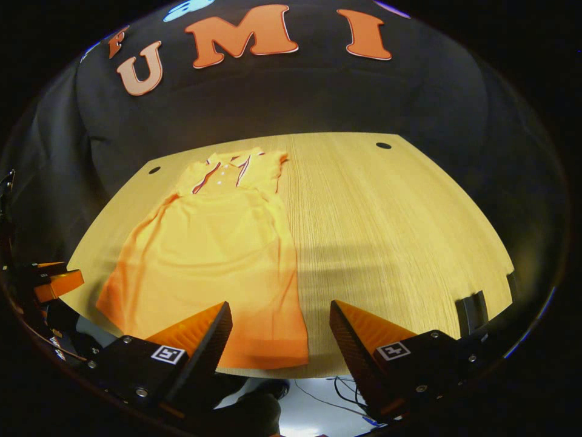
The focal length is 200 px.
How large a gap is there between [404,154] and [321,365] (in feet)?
2.034

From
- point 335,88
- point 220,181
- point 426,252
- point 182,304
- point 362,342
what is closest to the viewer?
point 362,342

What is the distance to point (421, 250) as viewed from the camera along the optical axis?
0.240 m

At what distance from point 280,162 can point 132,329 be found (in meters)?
0.515

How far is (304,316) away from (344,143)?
584 millimetres

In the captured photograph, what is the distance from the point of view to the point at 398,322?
6.63 inches

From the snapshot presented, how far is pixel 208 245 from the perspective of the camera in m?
0.277

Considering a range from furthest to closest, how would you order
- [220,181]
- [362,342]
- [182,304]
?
[220,181] → [182,304] → [362,342]

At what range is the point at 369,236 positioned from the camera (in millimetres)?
275

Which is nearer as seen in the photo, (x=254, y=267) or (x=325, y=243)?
(x=254, y=267)

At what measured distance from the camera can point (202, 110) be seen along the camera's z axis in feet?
1.827

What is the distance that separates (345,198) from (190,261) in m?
0.292

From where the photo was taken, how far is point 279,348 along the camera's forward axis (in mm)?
162

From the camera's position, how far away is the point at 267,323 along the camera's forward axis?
7.30 inches

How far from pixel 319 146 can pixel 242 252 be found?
470 mm

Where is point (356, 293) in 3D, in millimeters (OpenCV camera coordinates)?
(80, 100, 208)

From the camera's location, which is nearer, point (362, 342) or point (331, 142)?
point (362, 342)

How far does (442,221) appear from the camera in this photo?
10.92 inches

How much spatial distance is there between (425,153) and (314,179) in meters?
0.645

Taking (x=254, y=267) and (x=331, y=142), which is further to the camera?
(x=331, y=142)

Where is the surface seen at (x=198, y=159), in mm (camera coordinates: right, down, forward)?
(-313, -231, 586)

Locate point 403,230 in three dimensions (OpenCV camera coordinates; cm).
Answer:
(18.1, 2.0, 27.5)

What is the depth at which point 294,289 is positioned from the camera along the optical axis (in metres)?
0.218
